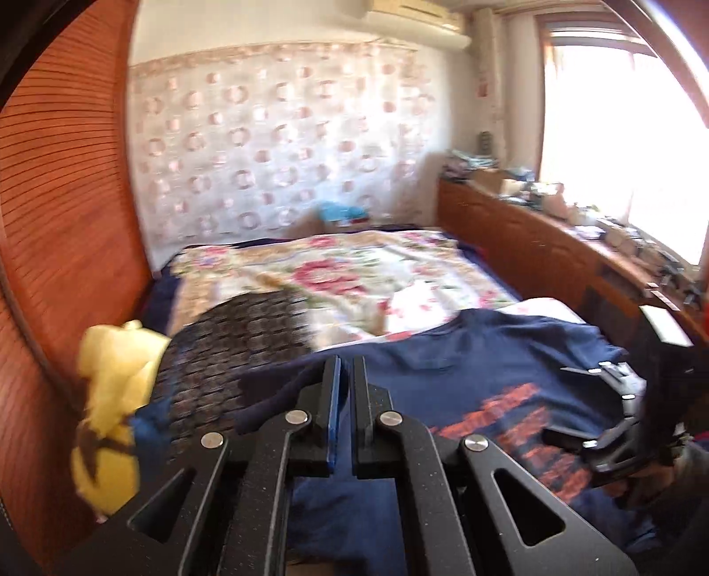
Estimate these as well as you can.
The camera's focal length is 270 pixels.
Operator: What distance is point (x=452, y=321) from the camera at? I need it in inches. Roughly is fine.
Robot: 17 in
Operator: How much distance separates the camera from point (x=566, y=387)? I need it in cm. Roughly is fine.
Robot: 30 cm
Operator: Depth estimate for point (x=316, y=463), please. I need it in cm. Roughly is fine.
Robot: 6 cm
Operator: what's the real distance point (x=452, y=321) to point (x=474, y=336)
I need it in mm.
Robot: 49 mm
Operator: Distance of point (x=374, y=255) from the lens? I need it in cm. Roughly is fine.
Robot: 130 cm
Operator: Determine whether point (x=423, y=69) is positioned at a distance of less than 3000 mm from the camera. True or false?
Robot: true
